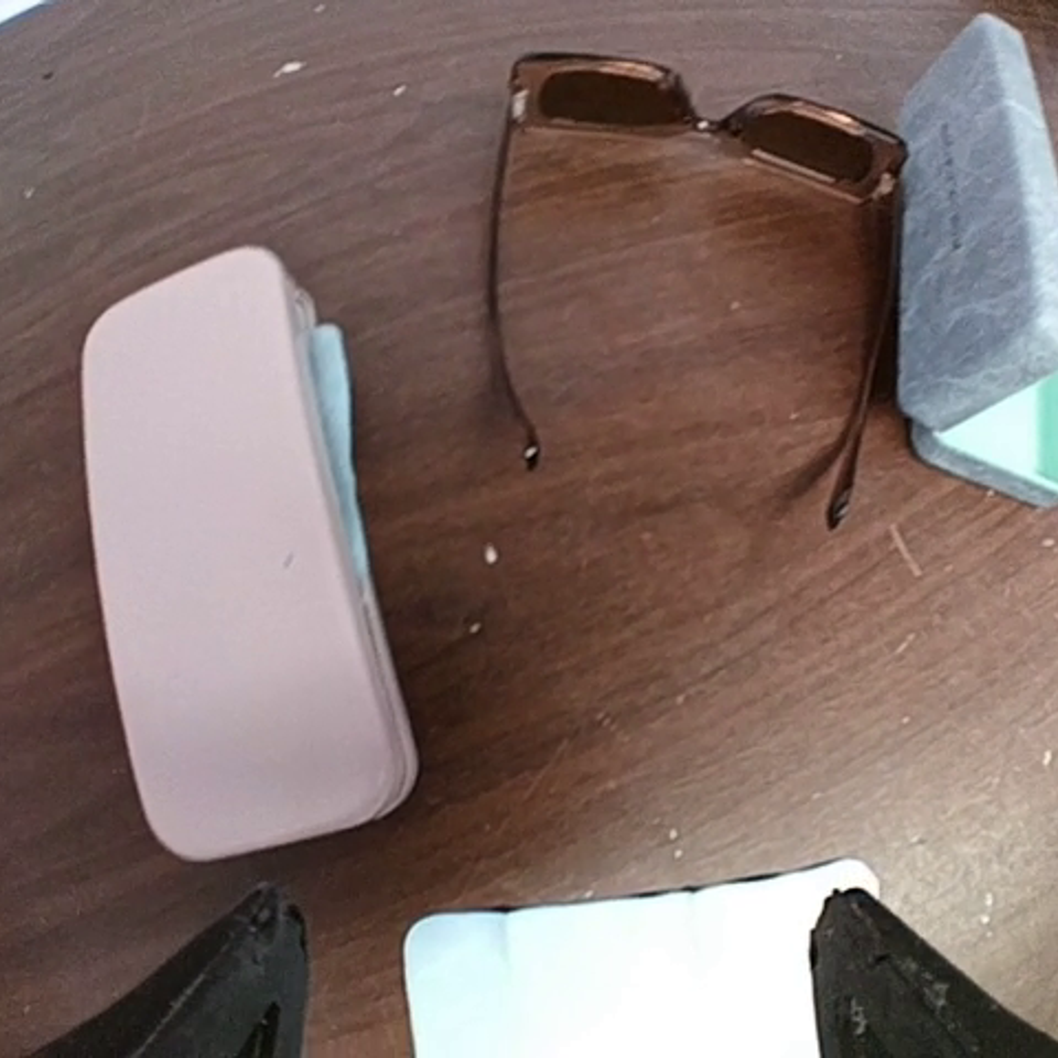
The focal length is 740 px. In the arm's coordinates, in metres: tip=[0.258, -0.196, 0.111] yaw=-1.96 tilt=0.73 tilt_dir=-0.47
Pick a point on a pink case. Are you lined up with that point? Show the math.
Pink case: at (265, 726)
Going straight down, the gripper lands at: (533, 858)
Error right in the image ≈ -0.065 m
Error up in the image ≈ 0.032 m
Image right, in the arm's axes = (cos(yaw), sin(yaw)) = (cos(-1.96), sin(-1.96)) = (-0.379, -0.925)
Image up, in the arm's axes = (-sin(yaw), cos(yaw)) = (0.925, -0.379)
Move = error right × image right + error up × image up = -0.065 × (-0.379, -0.925) + 0.032 × (0.925, -0.379) = (0.054, 0.048) m
Target = tip + move = (0.258, -0.196) + (0.054, 0.048) = (0.312, -0.148) m
Length of the move = √(0.054² + 0.048²) = 0.072 m
Lined up (within 0.02 m)? 0.072 ≥ 0.02, so no
